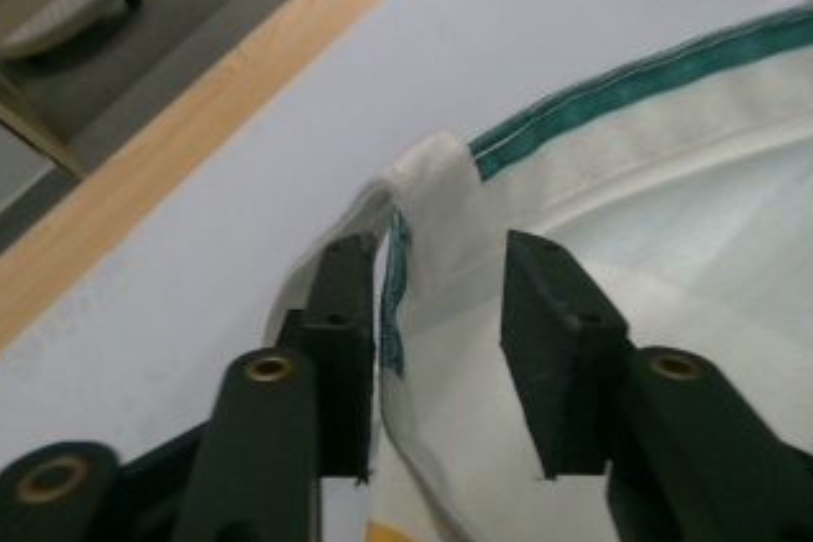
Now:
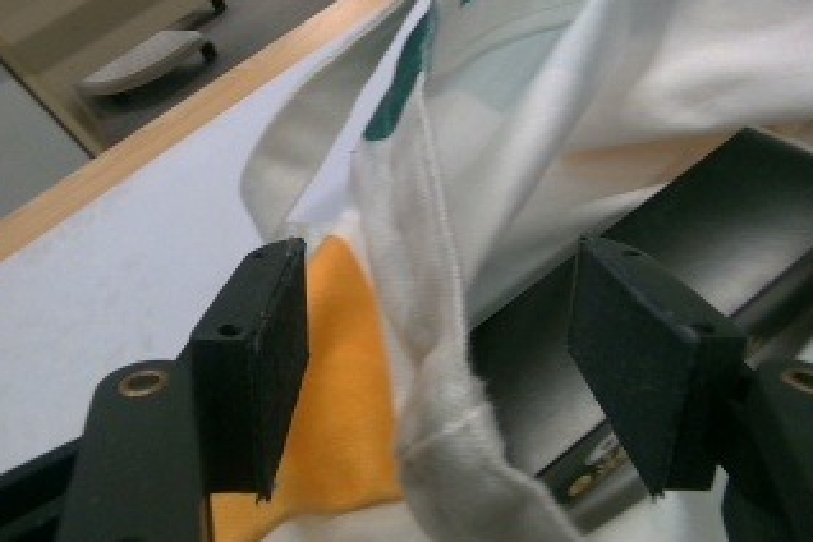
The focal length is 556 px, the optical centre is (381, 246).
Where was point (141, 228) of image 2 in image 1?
[159, 320]
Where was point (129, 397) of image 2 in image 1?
on the gripper
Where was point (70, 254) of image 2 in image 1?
[69, 359]
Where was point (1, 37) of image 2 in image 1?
out of view
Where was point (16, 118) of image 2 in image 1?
out of view
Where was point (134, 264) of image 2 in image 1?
[163, 375]
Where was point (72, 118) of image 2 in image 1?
out of view
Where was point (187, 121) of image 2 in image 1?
[173, 146]
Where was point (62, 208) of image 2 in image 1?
[37, 280]
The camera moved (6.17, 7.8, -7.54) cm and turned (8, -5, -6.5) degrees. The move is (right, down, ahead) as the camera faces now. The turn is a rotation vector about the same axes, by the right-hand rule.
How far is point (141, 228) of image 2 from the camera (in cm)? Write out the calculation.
Match in image 1: (159, 320)
Lens distortion: small
Without the rotation = (159, 320) rotated by (-8, 5, 6.5) degrees = (197, 374)
Disparity in y = 374 - 228 = 146 px
Pixels from centre = 374 - 246 = 128 px
Depth = (focal length · move down - pixels from centre · move ahead) / disparity = (556 · 7.8 - 128 · (-7.54)) / 146 = (4336.8 - (-965.12)) / 146 = 5301.92 / 146 = 36.3 cm
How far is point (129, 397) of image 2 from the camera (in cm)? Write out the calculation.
Match in image 1: it moves with the camera, so can't triangulate
Estimated depth ≈ 6.5 cm
